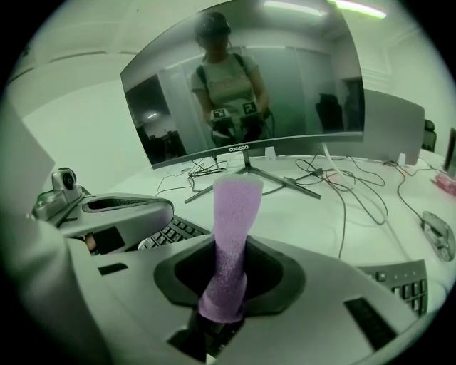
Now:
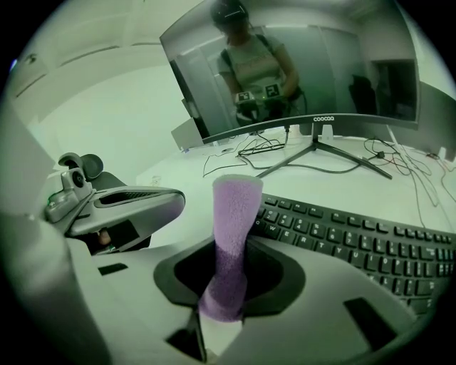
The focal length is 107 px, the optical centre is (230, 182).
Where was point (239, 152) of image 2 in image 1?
[191, 173]
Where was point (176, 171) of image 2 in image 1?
[139, 189]
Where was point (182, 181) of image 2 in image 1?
hidden
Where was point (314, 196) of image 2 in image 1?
hidden
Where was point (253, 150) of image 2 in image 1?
[202, 172]
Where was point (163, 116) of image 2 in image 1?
hidden
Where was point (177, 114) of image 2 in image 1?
hidden
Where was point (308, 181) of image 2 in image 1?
hidden
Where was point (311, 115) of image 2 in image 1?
[227, 146]
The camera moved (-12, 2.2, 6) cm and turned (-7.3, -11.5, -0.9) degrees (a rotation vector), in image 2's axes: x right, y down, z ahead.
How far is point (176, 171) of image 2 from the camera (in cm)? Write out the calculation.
Same point in image 1: (139, 189)
Lens distortion: too large to triangulate
Depth ≈ 55.5 cm
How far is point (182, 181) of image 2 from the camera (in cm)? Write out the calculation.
Same point in image 1: hidden, so can't triangulate
Depth ≈ 40.4 cm
